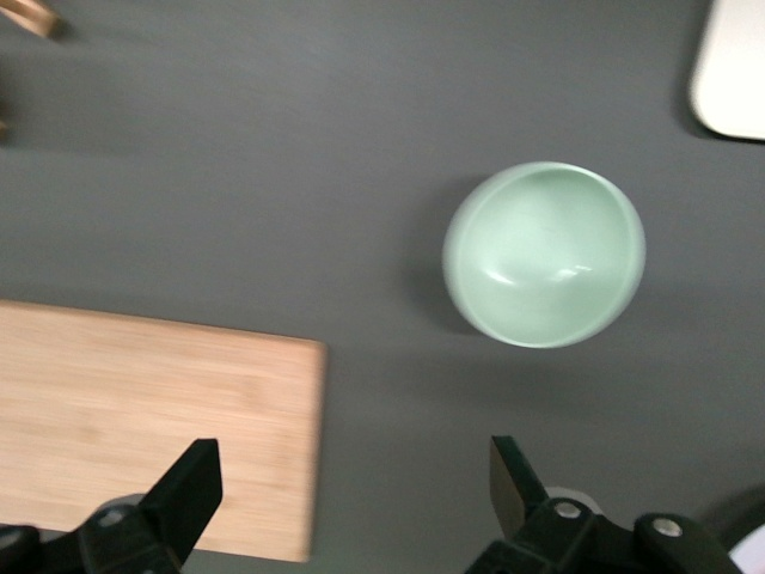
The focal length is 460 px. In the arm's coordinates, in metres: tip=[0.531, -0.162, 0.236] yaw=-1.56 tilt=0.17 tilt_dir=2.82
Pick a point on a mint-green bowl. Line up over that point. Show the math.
Mint-green bowl: at (545, 244)
Going straight down, the gripper lands at: (389, 295)
Offset right in the picture ≈ 0.126 m
Offset up in the picture ≈ 0.045 m
Picture right, in the arm's axes = (cos(yaw), sin(yaw)) = (cos(-1.56), sin(-1.56)) = (0.011, -1.000)
Picture up, in the arm's axes = (-sin(yaw), cos(yaw)) = (1.000, 0.011)
Move = offset right × picture right + offset up × picture up = 0.126 × (0.011, -1.000) + 0.045 × (1.000, 0.011) = (0.046, -0.126) m
New position = tip + move = (0.531, -0.162) + (0.046, -0.126) = (0.577, -0.288) m
Length of the move = √(0.046² + (-0.126)²) = 0.134 m
Lined up to begin with (within 0.02 m)? 0.134 ≥ 0.02, so no
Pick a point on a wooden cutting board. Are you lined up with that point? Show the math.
Wooden cutting board: at (108, 395)
Going straight down, the gripper lands at: (389, 295)
Offset right in the picture ≈ -0.261 m
Offset up in the picture ≈ -0.090 m
Picture right, in the arm's axes = (cos(yaw), sin(yaw)) = (cos(-1.56), sin(-1.56)) = (0.011, -1.000)
Picture up, in the arm's axes = (-sin(yaw), cos(yaw)) = (1.000, 0.011)
Move = offset right × picture right + offset up × picture up = -0.261 × (0.011, -1.000) + (-0.090) × (1.000, 0.011) = (-0.093, 0.260) m
New position = tip + move = (0.531, -0.162) + (-0.093, 0.260) = (0.438, 0.098) m
Length of the move = √((-0.093)² + 0.260²) = 0.276 m
Lined up (within 0.02 m)? 0.276 ≥ 0.02, so no
